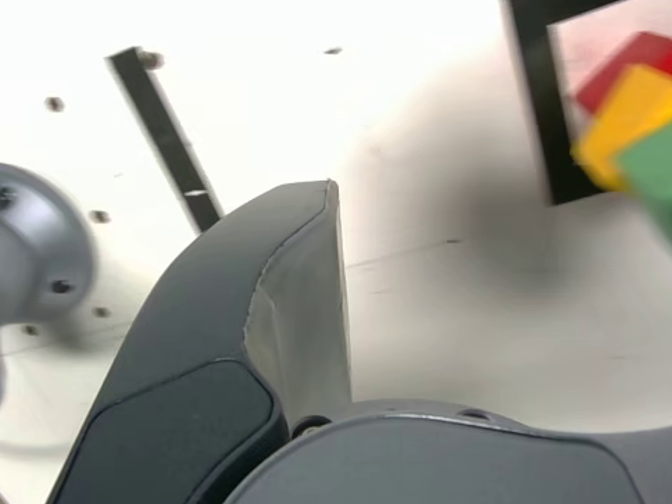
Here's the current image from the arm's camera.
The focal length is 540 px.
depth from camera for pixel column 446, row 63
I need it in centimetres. 25.4 cm.
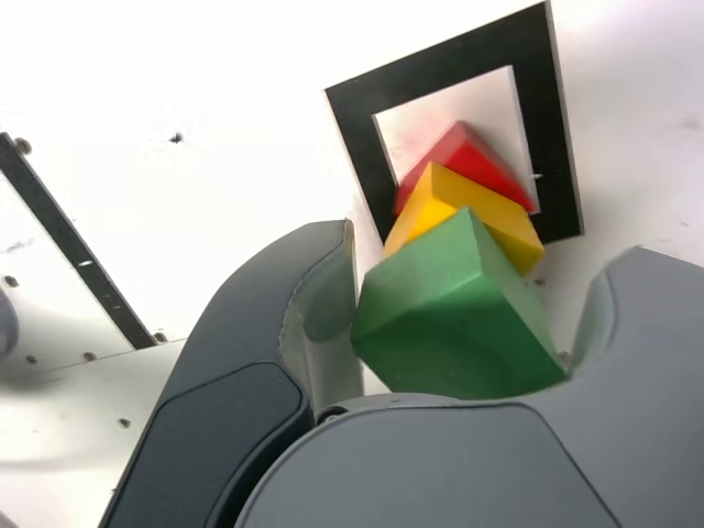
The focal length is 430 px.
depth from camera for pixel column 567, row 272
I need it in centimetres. 22.2 cm.
